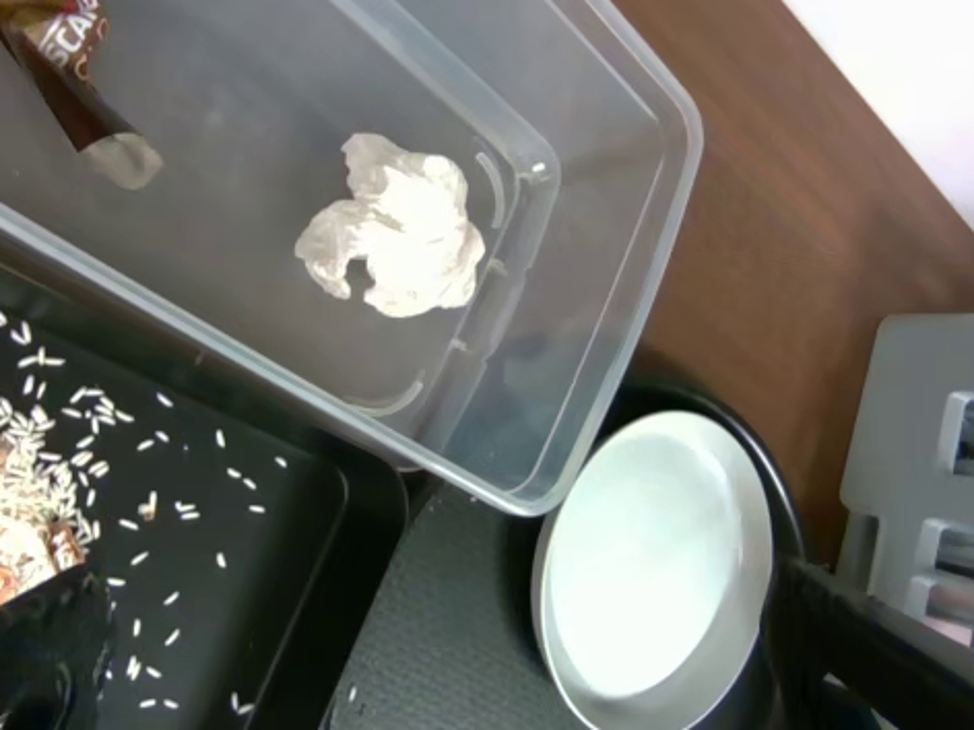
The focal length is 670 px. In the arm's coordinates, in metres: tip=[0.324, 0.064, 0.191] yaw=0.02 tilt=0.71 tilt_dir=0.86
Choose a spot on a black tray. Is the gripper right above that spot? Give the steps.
Black tray: at (269, 613)
Going straight down, the gripper lands at: (192, 461)
Gap right in the image ≈ 0.034 m
Gap up in the image ≈ -0.067 m
Image right, in the arm's axes = (cos(yaw), sin(yaw)) = (cos(0.02), sin(0.02)) = (1.000, 0.020)
Image up, in the arm's axes = (-sin(yaw), cos(yaw)) = (-0.020, 1.000)
Move = gap right × image right + gap up × image up = 0.034 × (1.000, 0.020) + (-0.067) × (-0.020, 1.000) = (0.035, -0.066) m
New position = tip + move = (0.324, 0.064) + (0.035, -0.066) = (0.359, -0.002) m
Distance to move = √(0.035² + (-0.066)²) = 0.075 m
Lined up (within 0.02 m)? 0.075 ≥ 0.02, so no
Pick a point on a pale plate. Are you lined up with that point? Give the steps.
Pale plate: at (655, 543)
Going straight down, the gripper lands at: (192, 461)
Gap right in the image ≈ 0.267 m
Gap up in the image ≈ -0.060 m
Image right, in the arm's axes = (cos(yaw), sin(yaw)) = (cos(0.02), sin(0.02)) = (1.000, 0.020)
Image up, in the arm's axes = (-sin(yaw), cos(yaw)) = (-0.020, 1.000)
Move = gap right × image right + gap up × image up = 0.267 × (1.000, 0.020) + (-0.060) × (-0.020, 1.000) = (0.268, -0.055) m
New position = tip + move = (0.324, 0.064) + (0.268, -0.055) = (0.592, 0.009) m
Distance to move = √(0.268² + (-0.055)²) = 0.274 m
Lined up (within 0.02 m)? 0.274 ≥ 0.02, so no
